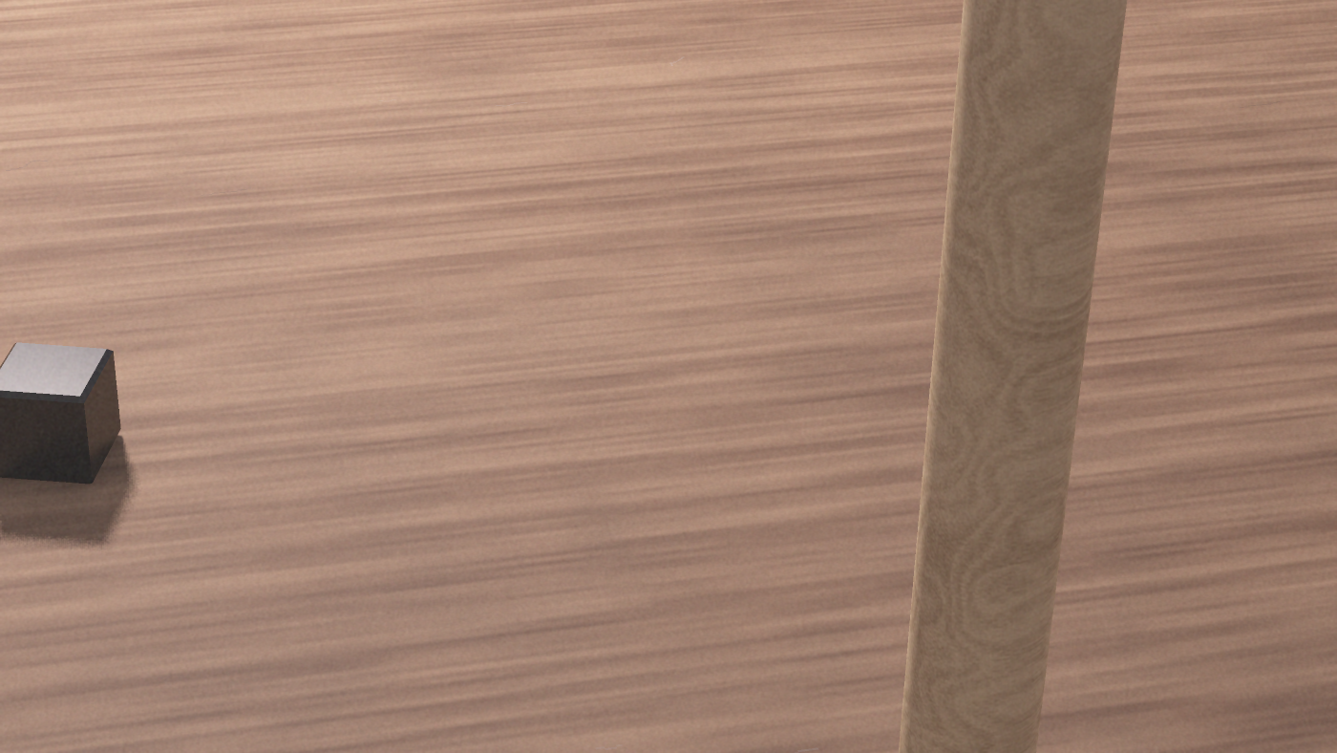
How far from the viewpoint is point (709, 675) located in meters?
0.634

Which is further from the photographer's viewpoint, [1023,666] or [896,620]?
[896,620]

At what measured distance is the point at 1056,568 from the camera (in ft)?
1.399

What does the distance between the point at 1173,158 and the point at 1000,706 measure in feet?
1.587

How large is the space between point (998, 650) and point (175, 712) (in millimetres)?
257

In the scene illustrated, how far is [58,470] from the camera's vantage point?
0.696 meters

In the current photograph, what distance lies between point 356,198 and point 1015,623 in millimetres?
460

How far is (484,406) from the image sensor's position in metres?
0.737

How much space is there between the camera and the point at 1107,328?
0.784 metres

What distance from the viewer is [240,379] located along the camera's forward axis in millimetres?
747

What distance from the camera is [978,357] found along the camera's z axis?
40.0 centimetres

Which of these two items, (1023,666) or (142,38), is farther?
(142,38)

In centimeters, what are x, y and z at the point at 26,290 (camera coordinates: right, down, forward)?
(-19.3, -2.6, 78.8)

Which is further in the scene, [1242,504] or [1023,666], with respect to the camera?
[1242,504]

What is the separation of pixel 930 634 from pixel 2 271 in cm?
44.8

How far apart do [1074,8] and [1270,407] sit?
1.309ft

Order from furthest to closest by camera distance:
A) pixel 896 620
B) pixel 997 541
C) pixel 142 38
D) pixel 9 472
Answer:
pixel 142 38 → pixel 9 472 → pixel 896 620 → pixel 997 541

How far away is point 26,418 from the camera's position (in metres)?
0.688

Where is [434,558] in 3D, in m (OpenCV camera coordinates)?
(-0.060, 0.047, 0.673)

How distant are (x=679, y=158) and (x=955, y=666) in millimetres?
464

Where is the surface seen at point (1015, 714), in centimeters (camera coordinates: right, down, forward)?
(5.8, 5.6, 43.5)

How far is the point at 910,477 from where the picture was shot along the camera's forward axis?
0.711 m

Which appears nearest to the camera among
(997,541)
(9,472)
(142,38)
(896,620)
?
(997,541)
